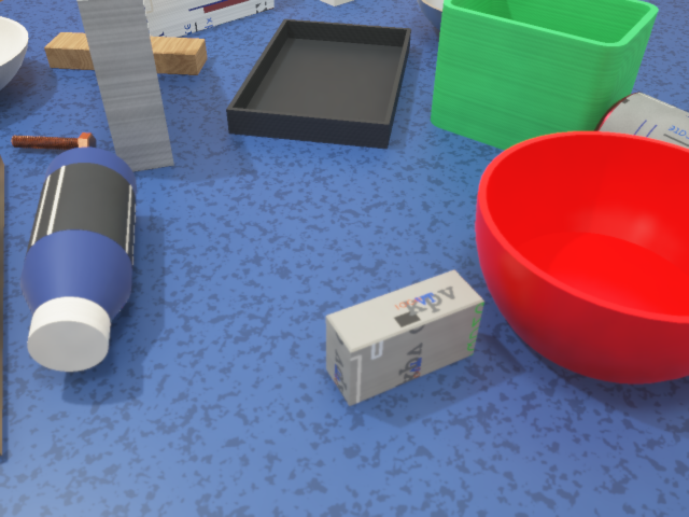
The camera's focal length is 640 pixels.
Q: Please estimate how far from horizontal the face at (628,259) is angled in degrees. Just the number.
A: 0
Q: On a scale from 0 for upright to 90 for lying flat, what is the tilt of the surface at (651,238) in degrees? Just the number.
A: 30
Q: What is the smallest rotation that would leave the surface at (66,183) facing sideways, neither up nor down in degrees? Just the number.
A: 80
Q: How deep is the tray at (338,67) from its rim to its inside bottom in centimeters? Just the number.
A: 1.5
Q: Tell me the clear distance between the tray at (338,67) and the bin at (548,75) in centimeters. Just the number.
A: 2.5
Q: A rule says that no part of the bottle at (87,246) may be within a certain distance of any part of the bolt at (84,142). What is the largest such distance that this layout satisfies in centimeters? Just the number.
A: 6.5
